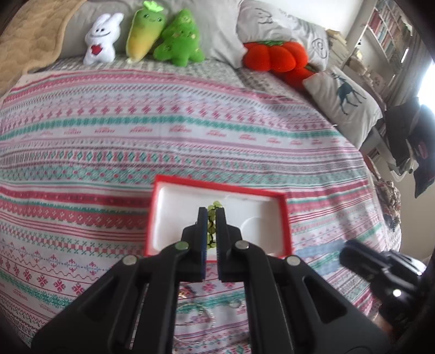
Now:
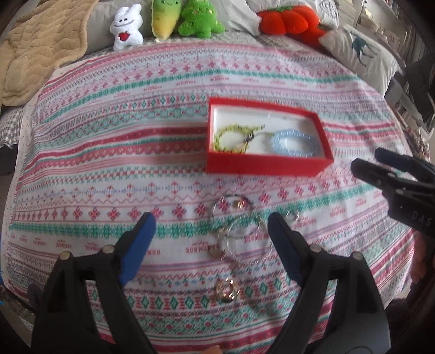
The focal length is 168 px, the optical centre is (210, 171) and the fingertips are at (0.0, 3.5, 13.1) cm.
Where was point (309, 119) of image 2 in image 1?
[273, 200]
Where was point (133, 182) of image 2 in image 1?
[74, 258]
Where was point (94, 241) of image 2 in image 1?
[46, 305]
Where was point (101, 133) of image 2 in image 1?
[45, 183]
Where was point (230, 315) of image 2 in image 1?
out of view
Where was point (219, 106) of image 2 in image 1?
[167, 184]
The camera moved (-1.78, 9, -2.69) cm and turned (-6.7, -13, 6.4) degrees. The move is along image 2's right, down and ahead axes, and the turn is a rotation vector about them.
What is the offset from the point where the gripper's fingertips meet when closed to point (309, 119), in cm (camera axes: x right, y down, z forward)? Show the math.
Match in image 1: (273, 200)
Lens distortion: too large to triangulate
Estimated depth ≈ 23.4 cm
Right of the camera ≈ 16.3 cm
Down from the camera ≈ -8.6 cm
From the fingertips = (right, down, depth) − fingertips = (16.3, -8.6, 23.4) − (0.0, 3.5, 13.1) = (16.3, -12.1, 10.3) cm
Between the fingers? no
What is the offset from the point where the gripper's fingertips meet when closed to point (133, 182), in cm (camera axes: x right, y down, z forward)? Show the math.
Match in image 1: (74, 258)
Lens distortion: too large to triangulate
Estimated depth ≈ 20.7 cm
Right of the camera ≈ -10.3 cm
Down from the camera ≈ 1.4 cm
From the fingertips = (right, down, depth) − fingertips = (-10.3, 1.4, 20.7) − (0.0, 3.5, 13.1) = (-10.3, -2.1, 7.6) cm
Between the fingers? no
